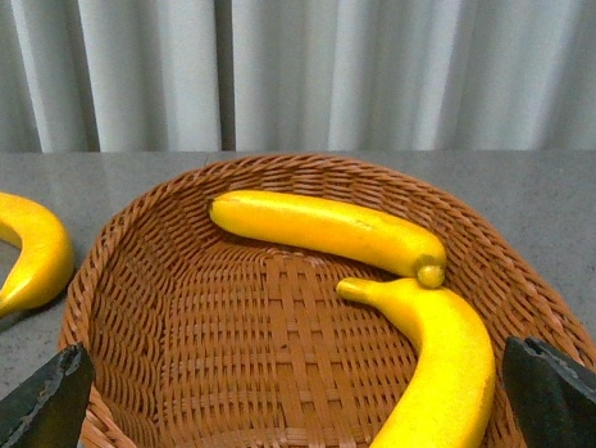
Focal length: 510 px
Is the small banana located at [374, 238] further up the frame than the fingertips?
yes

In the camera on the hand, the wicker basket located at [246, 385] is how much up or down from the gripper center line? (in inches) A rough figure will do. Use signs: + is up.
-6

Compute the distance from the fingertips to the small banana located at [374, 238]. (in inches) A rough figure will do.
11

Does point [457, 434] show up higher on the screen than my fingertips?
no

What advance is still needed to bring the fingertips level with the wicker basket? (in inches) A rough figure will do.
5

